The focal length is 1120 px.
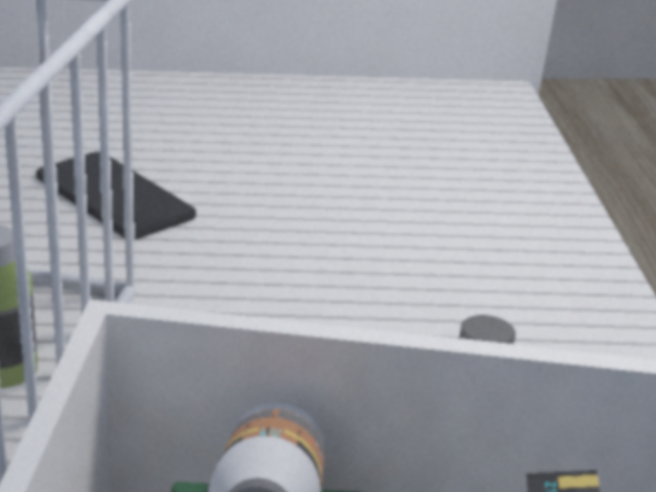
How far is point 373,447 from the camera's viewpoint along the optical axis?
1.846 ft

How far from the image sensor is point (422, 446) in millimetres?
560

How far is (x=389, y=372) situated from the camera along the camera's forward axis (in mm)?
540

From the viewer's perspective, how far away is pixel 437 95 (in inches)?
45.38

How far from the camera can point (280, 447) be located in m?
0.466

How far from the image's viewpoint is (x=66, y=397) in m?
0.475
